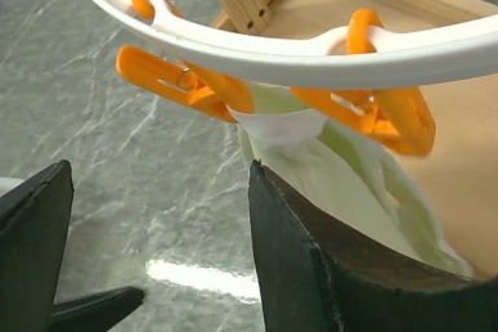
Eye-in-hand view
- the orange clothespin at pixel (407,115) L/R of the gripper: right
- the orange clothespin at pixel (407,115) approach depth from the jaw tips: 0.6 inches
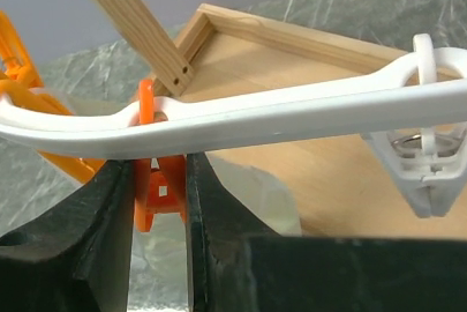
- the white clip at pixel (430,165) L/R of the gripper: right
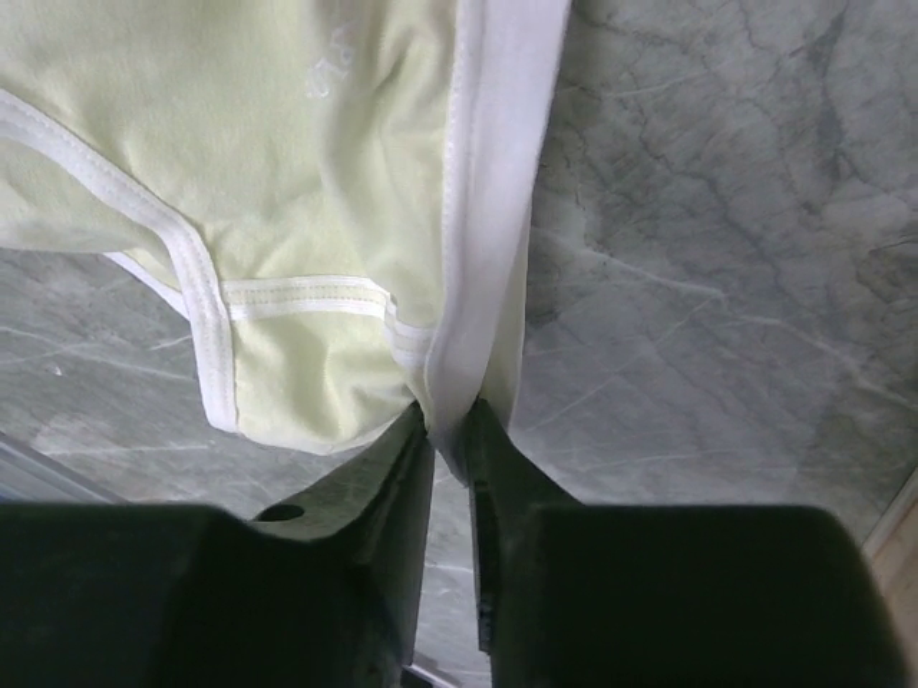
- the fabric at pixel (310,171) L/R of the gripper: left
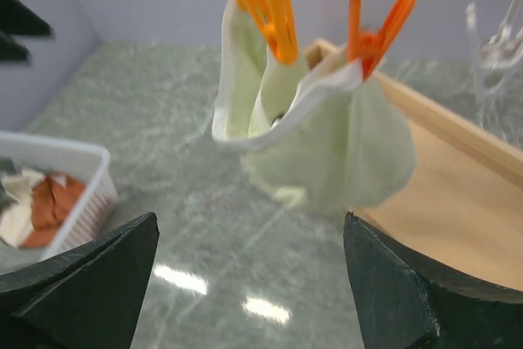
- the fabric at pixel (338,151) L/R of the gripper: right
